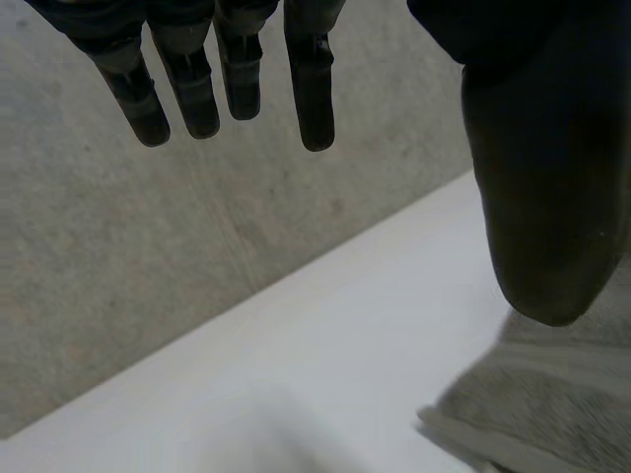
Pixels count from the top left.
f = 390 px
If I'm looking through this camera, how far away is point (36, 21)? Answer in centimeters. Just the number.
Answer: 51.3
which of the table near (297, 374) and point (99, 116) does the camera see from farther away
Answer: point (99, 116)
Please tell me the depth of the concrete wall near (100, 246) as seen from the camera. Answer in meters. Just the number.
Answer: 0.566
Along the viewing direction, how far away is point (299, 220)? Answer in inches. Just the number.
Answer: 28.2
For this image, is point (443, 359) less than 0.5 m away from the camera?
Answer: yes
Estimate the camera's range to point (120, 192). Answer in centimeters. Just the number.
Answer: 57.4
